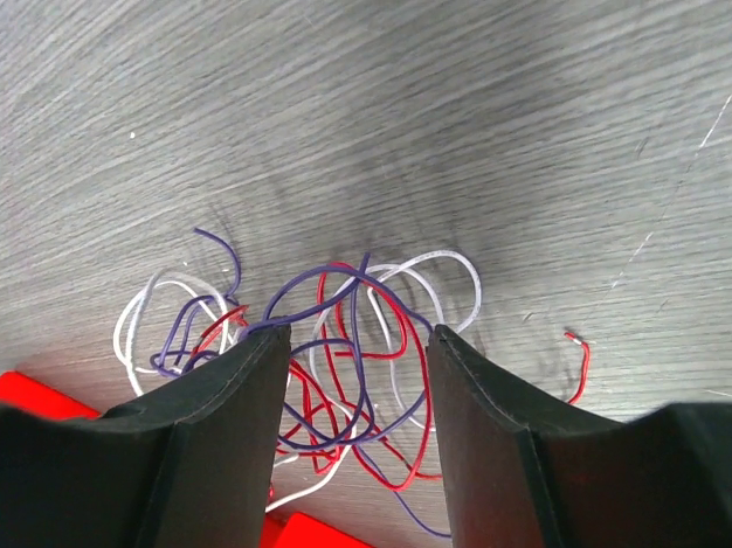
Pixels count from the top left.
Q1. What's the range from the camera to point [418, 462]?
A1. 20.2 centimeters.

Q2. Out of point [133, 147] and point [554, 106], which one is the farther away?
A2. Point [133, 147].

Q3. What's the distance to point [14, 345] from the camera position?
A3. 31.7 centimeters.

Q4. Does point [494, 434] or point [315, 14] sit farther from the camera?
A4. Point [315, 14].

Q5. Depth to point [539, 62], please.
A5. 11.6 centimeters.

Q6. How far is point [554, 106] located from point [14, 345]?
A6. 36.7 centimeters.

